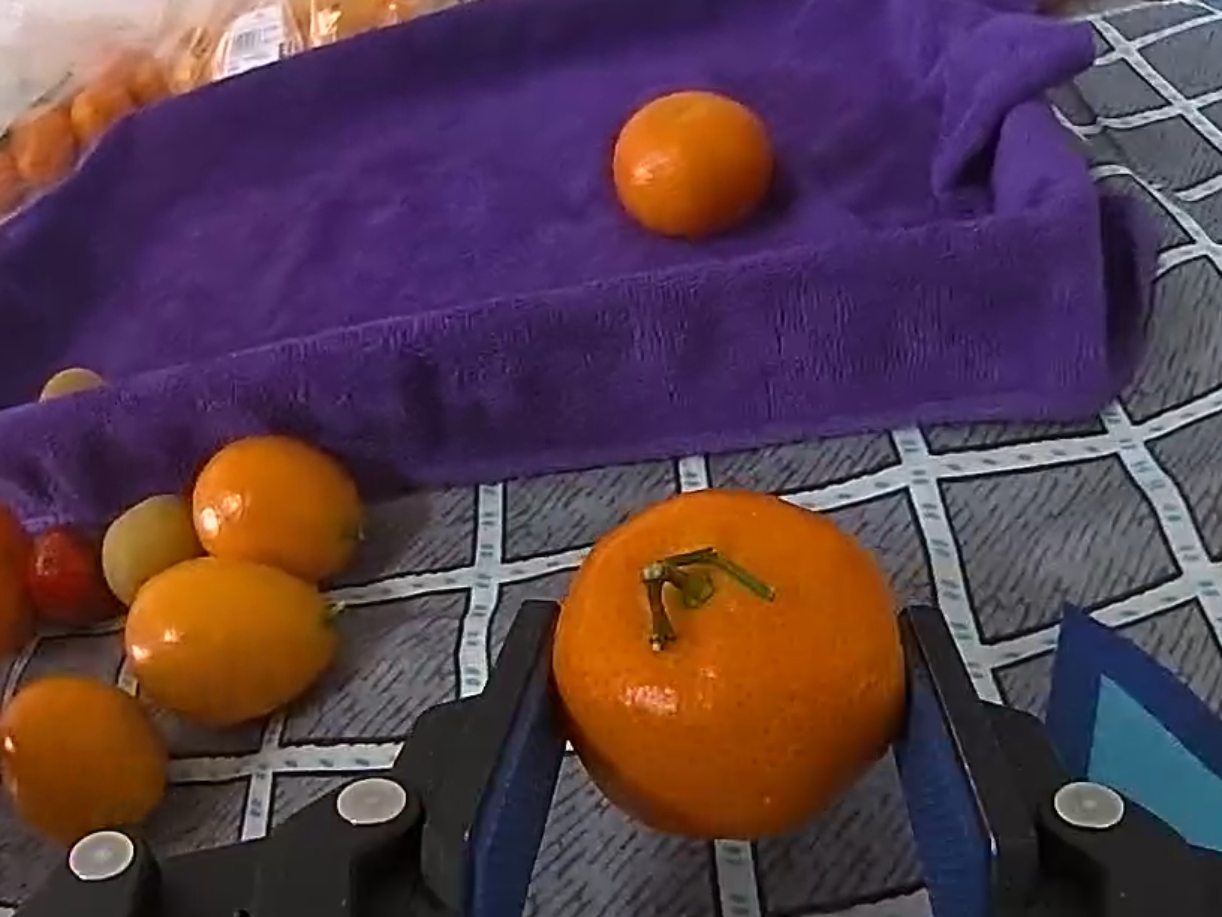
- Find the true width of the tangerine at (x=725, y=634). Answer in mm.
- Approximately 38 mm
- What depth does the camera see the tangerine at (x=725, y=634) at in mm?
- Approximately 91 mm
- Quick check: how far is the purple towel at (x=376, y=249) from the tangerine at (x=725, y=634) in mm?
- Approximately 208 mm
